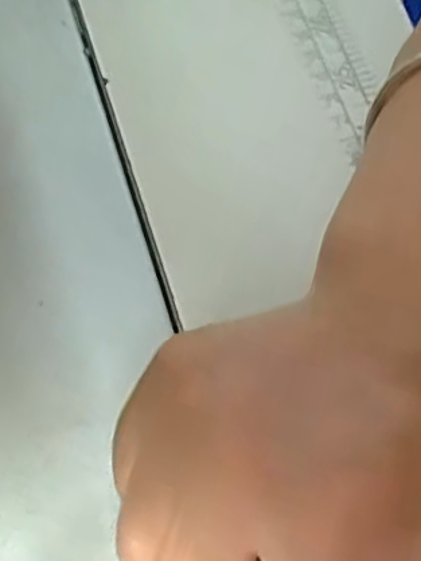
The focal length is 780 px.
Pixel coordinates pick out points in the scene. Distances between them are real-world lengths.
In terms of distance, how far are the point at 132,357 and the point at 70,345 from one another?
0.021 meters

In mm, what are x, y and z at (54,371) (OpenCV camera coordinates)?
(-51, 30, 253)

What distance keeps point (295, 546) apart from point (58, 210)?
0.154 metres

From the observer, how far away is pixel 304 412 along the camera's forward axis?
0.180 meters

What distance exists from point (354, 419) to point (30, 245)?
0.458 feet

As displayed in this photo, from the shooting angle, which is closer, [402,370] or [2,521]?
[402,370]

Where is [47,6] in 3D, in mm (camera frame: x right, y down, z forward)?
(-63, -105, 317)

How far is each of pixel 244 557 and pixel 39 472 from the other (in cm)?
8.5

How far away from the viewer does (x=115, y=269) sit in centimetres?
26.9

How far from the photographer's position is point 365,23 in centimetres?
31.5

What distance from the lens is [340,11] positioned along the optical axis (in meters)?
0.317

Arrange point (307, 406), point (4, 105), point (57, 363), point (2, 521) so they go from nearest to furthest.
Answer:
point (307, 406), point (2, 521), point (57, 363), point (4, 105)

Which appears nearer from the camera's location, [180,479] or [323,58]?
[180,479]

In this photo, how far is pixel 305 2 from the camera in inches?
12.53

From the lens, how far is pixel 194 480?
18.1 cm

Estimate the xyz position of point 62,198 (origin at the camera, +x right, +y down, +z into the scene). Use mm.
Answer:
(-52, -28, 280)

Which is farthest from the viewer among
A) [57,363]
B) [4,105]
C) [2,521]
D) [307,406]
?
[4,105]

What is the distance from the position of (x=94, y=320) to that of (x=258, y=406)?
3.82 inches

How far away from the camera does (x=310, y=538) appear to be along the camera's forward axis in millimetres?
168

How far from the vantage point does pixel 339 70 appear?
0.306 metres

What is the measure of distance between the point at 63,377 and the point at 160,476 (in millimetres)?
77

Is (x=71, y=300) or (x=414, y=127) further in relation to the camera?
(x=71, y=300)

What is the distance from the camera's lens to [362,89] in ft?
0.990
